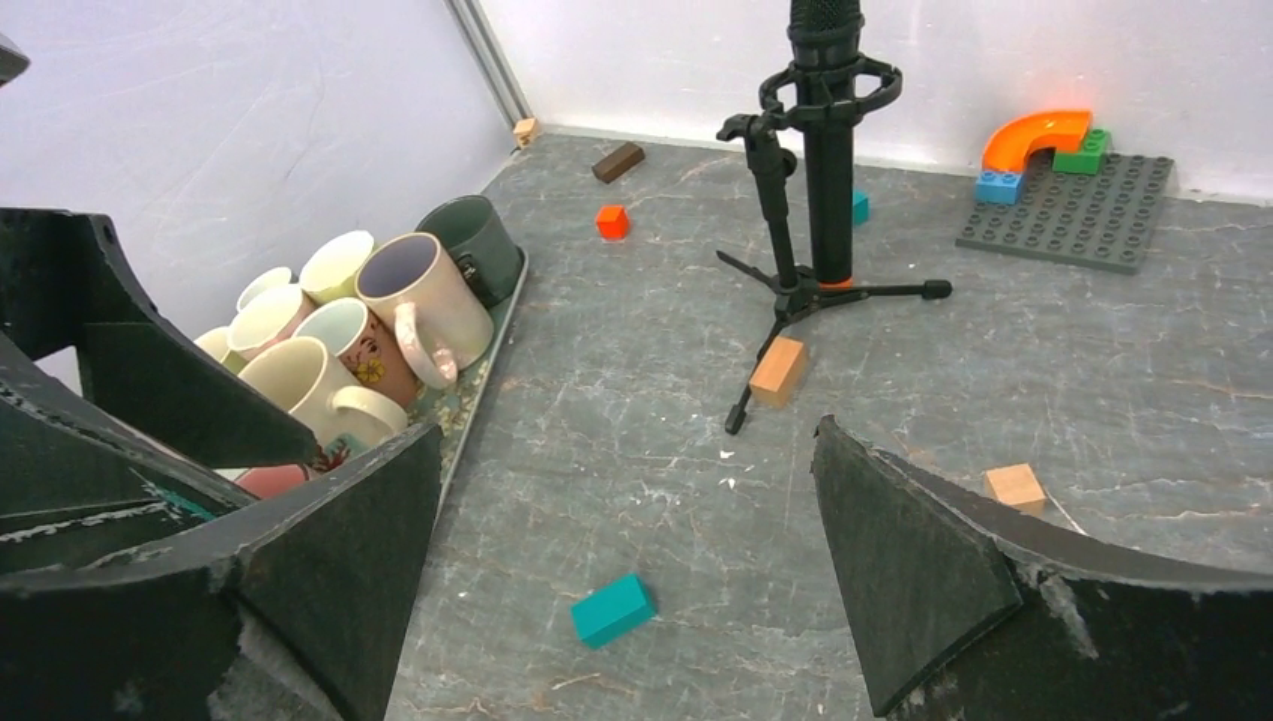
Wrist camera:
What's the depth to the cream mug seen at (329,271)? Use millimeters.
621 millimeters from the camera.

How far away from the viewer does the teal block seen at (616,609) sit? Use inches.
It's roughly 16.6 inches from the lens.

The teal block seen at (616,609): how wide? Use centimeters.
It's about 3.3 centimeters across.

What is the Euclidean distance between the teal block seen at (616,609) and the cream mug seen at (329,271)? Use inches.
Around 16.7 inches, point to point.

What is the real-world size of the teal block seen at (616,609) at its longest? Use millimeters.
Probably 53 millimeters.

